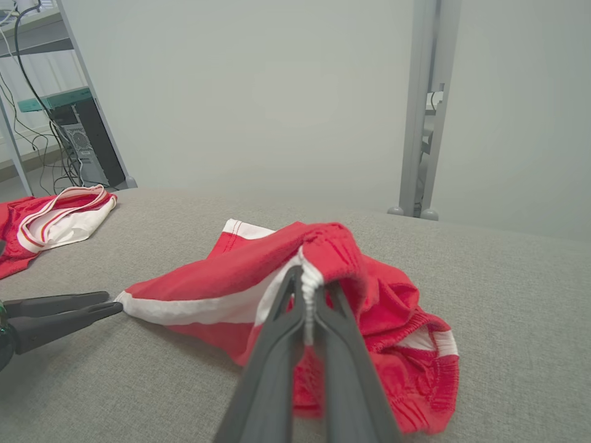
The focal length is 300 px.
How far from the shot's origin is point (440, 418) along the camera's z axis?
17.1 cm

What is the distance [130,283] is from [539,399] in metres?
0.366

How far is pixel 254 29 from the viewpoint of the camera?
0.642 metres

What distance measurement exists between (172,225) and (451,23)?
1.827ft

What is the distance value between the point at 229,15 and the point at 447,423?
771mm

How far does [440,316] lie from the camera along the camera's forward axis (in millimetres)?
251

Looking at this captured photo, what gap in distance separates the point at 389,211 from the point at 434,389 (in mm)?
558

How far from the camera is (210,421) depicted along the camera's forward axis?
0.658 feet

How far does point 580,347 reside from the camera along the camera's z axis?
0.706 ft

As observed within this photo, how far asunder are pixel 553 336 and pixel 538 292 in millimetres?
54

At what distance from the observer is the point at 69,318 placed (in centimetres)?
25.1

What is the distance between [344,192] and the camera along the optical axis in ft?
2.441

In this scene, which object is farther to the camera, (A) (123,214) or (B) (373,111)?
(B) (373,111)

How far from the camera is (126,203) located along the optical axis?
0.546 metres

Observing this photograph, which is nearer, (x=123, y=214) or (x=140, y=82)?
(x=123, y=214)

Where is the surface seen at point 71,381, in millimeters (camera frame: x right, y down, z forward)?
(-179, 127, 242)

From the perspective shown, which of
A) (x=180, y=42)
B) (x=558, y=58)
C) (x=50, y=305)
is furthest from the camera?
(x=180, y=42)

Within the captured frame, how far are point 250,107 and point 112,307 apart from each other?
1.909 ft

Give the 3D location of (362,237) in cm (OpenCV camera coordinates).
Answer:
(8.3, 2.0, 37.2)

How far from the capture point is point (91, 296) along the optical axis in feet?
0.979

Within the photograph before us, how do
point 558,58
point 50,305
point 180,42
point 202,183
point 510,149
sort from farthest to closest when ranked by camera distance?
point 202,183 → point 180,42 → point 510,149 → point 558,58 → point 50,305

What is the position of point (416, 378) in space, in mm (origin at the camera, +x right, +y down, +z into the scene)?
(77, 99, 190)

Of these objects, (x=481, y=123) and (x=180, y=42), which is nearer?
(x=481, y=123)
